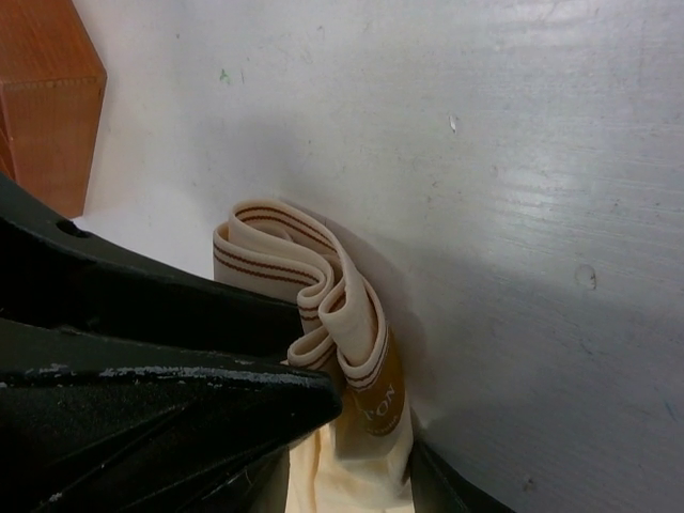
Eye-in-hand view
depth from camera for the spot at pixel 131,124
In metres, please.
0.202 metres.
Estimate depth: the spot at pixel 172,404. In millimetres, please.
68 millimetres.
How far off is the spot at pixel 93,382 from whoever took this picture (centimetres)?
6.1 centimetres.
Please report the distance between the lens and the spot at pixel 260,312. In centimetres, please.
10.5 centimetres.
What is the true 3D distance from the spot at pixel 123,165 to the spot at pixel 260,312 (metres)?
0.174 metres.
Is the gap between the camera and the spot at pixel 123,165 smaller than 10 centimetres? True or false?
False.
